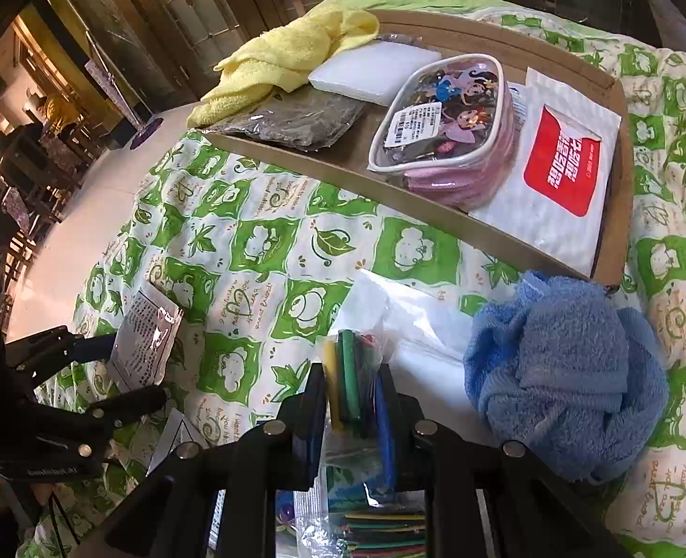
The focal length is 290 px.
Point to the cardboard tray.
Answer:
(622, 150)

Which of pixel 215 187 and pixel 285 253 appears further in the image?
pixel 215 187

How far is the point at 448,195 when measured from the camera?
0.396 ft

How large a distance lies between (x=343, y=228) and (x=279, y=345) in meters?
0.07

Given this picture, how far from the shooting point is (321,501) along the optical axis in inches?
3.79

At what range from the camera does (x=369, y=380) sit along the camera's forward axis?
0.374ft

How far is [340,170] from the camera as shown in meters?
0.14

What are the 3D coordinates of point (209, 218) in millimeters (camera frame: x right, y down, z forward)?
(-94, -44, 187)

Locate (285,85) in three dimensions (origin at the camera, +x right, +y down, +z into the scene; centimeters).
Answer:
(-4.3, -14.3, 17.6)

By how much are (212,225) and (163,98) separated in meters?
2.28

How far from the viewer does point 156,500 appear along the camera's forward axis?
43 mm

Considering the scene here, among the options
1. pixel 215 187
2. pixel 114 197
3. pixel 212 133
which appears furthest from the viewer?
pixel 114 197

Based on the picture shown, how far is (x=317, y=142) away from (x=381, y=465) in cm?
16.8

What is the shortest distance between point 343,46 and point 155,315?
0.24 metres

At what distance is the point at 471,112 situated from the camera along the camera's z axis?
0.370 ft

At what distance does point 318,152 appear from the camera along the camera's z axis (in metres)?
0.17

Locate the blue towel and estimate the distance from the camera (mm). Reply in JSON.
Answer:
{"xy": [566, 374], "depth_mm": 62}

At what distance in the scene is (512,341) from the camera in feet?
0.30

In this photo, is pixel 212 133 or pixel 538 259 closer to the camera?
pixel 538 259
